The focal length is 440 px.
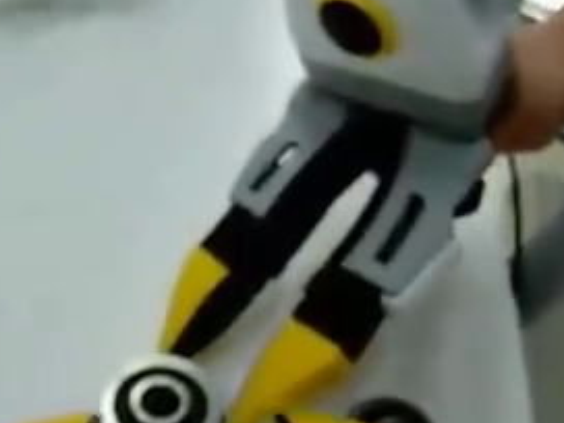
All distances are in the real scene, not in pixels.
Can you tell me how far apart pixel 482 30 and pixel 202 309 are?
13.5 cm

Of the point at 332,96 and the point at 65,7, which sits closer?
the point at 332,96

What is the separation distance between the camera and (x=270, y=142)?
0.589 ft

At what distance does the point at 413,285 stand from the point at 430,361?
0.256 ft

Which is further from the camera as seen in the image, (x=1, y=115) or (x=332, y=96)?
(x=1, y=115)

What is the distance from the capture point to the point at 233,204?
0.172 meters

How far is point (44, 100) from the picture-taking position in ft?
1.076

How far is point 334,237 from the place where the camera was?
0.250 meters

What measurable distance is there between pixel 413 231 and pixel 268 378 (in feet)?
0.217

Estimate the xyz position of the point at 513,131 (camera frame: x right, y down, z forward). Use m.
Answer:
(0.106, -0.034, 0.177)

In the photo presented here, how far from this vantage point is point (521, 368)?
19.7 cm

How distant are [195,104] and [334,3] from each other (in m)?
0.249

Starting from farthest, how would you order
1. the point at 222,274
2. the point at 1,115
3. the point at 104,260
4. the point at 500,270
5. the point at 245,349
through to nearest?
the point at 1,115
the point at 500,270
the point at 104,260
the point at 245,349
the point at 222,274

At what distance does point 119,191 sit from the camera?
0.246m

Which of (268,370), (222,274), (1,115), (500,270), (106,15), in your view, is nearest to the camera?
(268,370)

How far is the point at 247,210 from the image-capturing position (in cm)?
16.8

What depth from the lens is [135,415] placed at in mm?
124

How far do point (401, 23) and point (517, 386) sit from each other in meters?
0.177

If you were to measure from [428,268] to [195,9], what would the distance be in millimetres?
647

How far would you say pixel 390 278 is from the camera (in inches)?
5.32

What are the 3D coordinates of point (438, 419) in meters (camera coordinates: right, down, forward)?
(0.072, 0.087, 0.168)

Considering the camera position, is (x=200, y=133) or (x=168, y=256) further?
(x=200, y=133)

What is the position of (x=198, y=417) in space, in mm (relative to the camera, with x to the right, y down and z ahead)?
(-24, 66, 129)
